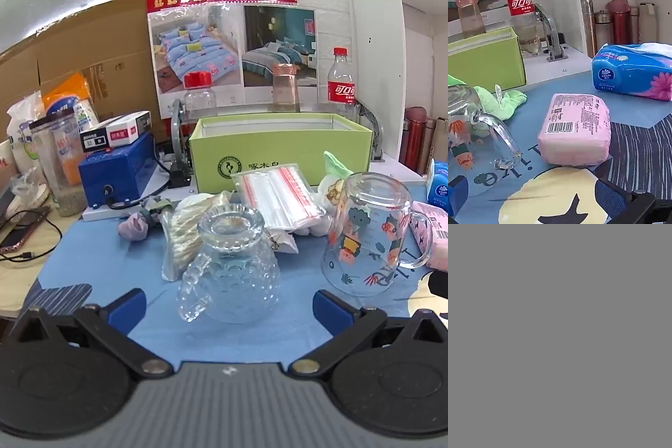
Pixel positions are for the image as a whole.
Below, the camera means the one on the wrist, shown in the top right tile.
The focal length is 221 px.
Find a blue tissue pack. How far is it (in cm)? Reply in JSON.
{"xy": [635, 72], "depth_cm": 28.9}
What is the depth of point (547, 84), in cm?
39.5
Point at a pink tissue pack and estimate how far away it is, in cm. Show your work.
Pixel: (575, 130)
Opposite edges: (541, 127), (610, 132)
Size in the image = √((610 - 541)² + (132 - 127)²) = 69 px
True size ≈ 7.2 cm
Distance from the camera = focal length × true size / size in the image = 221 × 7.2 / 69 = 23.1 cm
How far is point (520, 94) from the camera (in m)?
0.363
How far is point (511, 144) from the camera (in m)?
0.195
